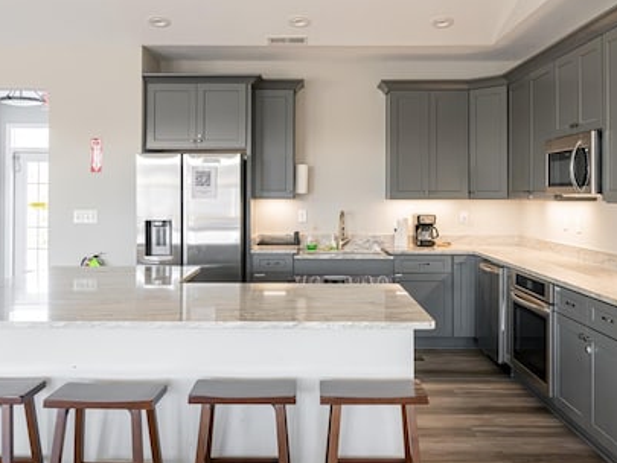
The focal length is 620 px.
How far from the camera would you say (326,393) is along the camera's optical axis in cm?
238

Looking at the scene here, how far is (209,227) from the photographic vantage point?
507 cm

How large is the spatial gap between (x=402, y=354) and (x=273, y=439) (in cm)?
68

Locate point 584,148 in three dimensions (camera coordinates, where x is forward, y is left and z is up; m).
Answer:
(3.77, -1.69, 0.51)

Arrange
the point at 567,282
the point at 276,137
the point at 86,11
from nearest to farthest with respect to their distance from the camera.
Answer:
1. the point at 567,282
2. the point at 86,11
3. the point at 276,137

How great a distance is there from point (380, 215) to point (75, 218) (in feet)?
9.09

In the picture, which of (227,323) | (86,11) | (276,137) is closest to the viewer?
(227,323)

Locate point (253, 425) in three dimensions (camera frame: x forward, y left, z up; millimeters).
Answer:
(2699, 237, -845)

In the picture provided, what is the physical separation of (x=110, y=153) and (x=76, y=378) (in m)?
3.07

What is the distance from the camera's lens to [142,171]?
5.11 meters

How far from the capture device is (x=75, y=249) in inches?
214

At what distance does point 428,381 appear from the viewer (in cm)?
458

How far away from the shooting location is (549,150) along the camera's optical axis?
14.5 feet

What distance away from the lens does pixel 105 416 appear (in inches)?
107

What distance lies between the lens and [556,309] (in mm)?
3628

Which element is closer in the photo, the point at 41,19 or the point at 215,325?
the point at 215,325

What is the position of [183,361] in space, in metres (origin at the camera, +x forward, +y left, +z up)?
(2.66, 0.53, -0.56)

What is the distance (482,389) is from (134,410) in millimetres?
2854

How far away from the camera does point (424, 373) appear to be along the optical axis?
4.77 metres

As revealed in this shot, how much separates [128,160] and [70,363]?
298cm

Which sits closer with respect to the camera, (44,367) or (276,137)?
(44,367)

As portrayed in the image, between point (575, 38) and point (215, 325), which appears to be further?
point (575, 38)

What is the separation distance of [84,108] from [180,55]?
0.97 meters
